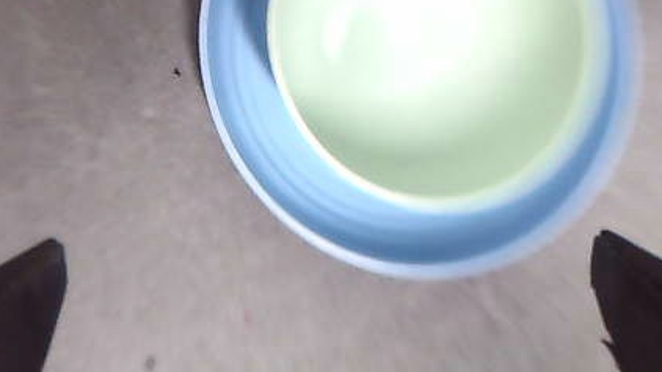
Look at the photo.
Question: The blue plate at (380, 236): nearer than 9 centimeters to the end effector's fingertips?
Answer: no

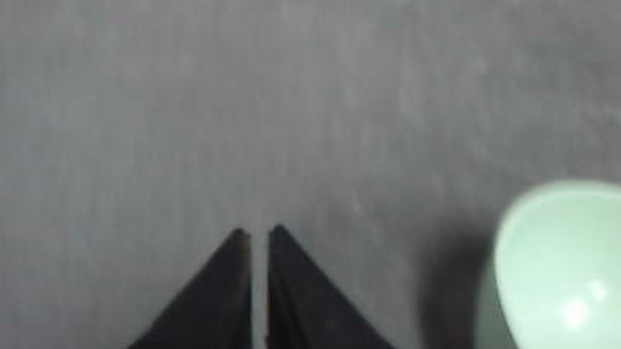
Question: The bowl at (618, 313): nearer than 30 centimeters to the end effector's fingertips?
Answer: yes

